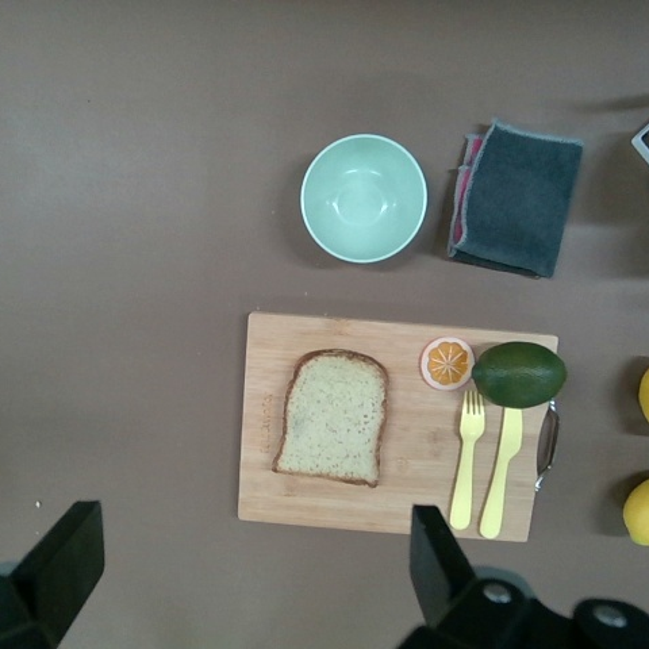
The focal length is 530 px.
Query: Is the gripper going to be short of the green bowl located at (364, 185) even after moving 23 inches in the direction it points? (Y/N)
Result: N
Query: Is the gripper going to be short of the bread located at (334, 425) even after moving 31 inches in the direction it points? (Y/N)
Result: N
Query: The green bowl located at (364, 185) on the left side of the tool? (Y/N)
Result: N
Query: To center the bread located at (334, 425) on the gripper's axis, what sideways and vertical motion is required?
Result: right: 2.2 inches, down: 3.7 inches
